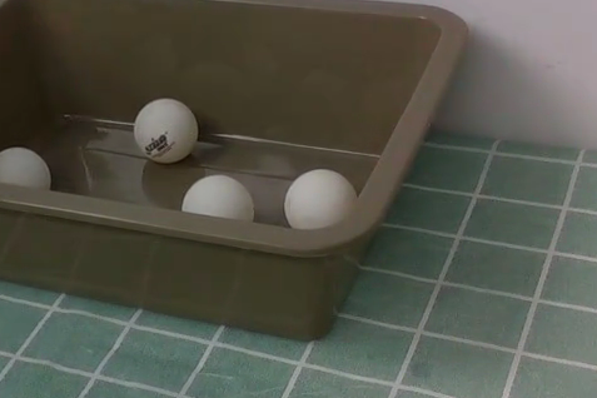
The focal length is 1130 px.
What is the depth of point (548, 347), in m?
0.56
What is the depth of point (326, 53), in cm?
68.2
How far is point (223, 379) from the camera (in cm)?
56.8
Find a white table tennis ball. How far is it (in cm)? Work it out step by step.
Location: (167, 123)
Opposite edges: (134, 131), (198, 131)
Size in the image = 198 − 134 = 64 px
Physical size ≈ 4.0 cm
Depth = focal length × physical size ÷ size in the image = 1130 × 4.0 ÷ 64 = 70.6 cm
